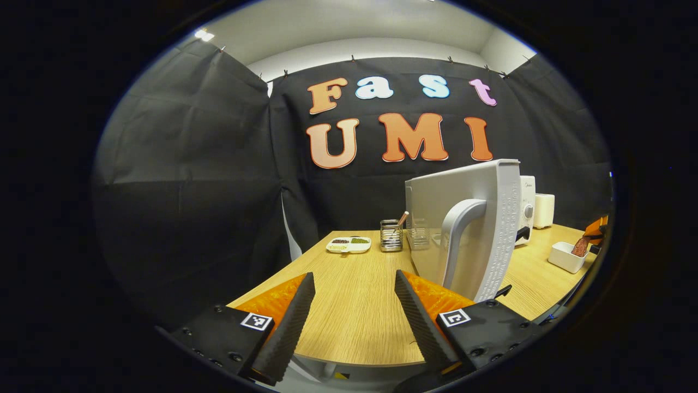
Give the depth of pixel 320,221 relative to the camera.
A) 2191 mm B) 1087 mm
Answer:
B
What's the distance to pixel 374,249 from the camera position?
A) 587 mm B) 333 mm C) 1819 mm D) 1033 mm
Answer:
A
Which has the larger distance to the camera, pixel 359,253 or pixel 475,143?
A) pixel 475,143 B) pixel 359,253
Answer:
A
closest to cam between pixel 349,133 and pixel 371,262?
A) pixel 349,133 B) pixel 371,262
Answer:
B
